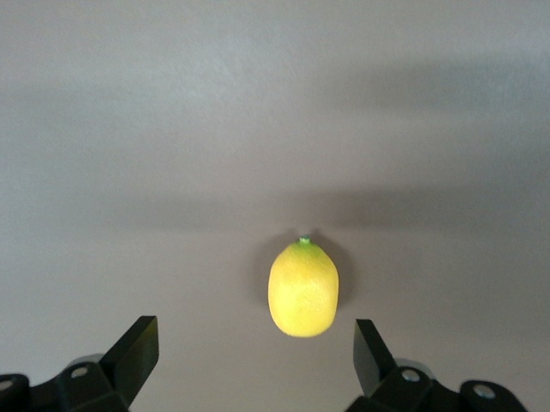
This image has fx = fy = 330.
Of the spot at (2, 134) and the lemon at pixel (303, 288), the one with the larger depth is the spot at (2, 134).
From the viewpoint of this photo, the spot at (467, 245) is 29.6 cm away.
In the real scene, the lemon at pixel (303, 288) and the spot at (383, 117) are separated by 15.4 cm, point to point.
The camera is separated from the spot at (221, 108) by 28.3 cm.
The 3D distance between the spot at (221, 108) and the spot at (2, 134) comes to 22.1 cm.
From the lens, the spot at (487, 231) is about 28.9 cm away.
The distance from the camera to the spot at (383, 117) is 26.8 cm.
